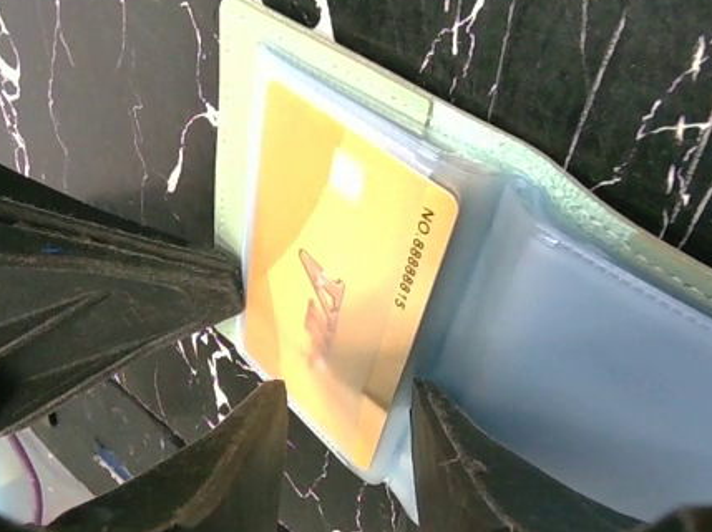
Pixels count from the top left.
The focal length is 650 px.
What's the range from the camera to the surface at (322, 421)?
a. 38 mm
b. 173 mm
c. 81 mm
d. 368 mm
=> b
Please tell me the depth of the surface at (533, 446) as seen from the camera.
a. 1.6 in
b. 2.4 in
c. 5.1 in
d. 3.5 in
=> c
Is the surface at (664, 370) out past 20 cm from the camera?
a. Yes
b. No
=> b
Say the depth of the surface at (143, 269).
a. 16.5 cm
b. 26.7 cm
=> a
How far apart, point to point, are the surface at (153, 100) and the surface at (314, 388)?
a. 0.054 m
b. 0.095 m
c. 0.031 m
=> b
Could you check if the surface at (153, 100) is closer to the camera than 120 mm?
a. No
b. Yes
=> a
